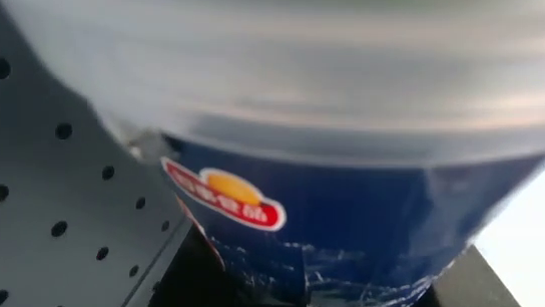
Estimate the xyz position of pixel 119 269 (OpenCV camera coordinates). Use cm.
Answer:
(-7.2, 5.5, 15.6)

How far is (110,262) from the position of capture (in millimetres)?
150

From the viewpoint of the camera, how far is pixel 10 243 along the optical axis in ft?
0.36

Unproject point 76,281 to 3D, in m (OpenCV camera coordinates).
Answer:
(-0.080, 0.053, 0.137)

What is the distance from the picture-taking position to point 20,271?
0.12 metres

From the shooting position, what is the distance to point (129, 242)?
0.16 m

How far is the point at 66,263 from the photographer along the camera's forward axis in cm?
13.0

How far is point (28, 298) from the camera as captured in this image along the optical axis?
0.12 metres

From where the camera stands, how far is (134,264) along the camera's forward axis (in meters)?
0.16

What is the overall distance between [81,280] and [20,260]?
0.099ft

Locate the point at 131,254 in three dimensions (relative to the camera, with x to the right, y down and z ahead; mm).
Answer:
(-68, 49, 161)

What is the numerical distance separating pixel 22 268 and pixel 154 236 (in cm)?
6.2

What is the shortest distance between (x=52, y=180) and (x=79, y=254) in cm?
3.6

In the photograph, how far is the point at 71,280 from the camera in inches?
5.29

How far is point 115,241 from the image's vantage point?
149 millimetres
